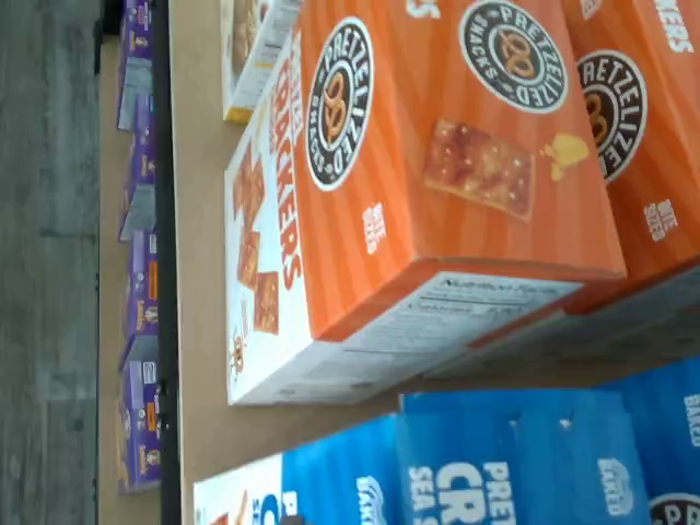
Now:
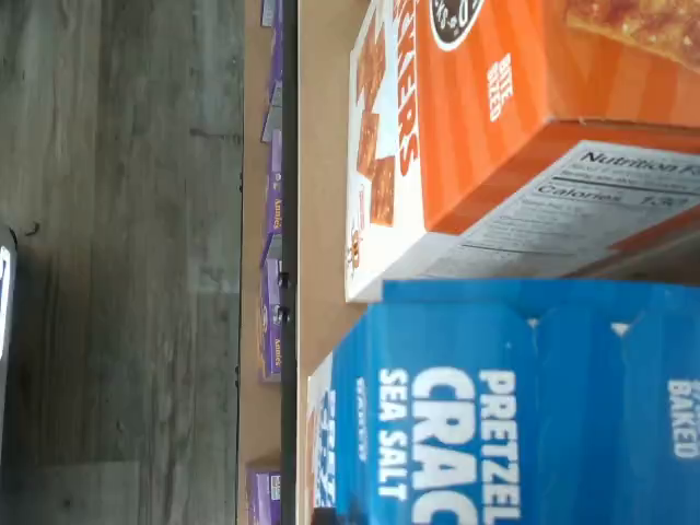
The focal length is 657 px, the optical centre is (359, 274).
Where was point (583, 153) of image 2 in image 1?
[442, 280]
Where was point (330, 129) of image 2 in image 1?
[208, 241]
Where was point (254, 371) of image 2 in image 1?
[114, 482]
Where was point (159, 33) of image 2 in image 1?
[7, 133]
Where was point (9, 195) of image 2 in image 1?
out of view
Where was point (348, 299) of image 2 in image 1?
[231, 402]
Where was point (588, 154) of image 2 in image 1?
[446, 281]
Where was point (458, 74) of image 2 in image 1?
[337, 211]
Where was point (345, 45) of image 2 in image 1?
[219, 165]
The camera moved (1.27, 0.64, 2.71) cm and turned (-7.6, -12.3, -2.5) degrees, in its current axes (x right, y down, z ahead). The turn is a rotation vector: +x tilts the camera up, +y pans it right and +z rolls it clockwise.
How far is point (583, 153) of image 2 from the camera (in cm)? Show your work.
Match in image 1: (442, 280)
Lens distortion: small
Without the rotation = (442, 280) rotated by (7.6, 12.3, 2.5) degrees = (595, 197)
Parallax in y = 197 − 153 = 44 px
Pixels from centre = 197 − 274 = -77 px
Depth = (focal length × move down − pixels from centre × move ahead) ÷ parallax = (657 × 0.64 − (-77) × 2.71) ÷ 44 = (420.48 − (-208.67)) ÷ 44 = 629.15 ÷ 44 = 14.3 cm
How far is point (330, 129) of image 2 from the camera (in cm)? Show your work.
Match in image 1: (208, 241)
Lens distortion: small
Without the rotation = (208, 241) rotated by (7.6, 12.3, 2.5) degrees = (354, 151)
Parallax in x = 354 − 330 = 24 px
Pixels from centre = 354 − 359 = -5 px
Depth = (focal length × move right − pixels from centre × move ahead) ÷ parallax = (657 × 1.27 − (-5) × 2.71) ÷ 24 = (834.39 − (-13.55)) ÷ 24 = 847.94 ÷ 24 = 35.3 cm
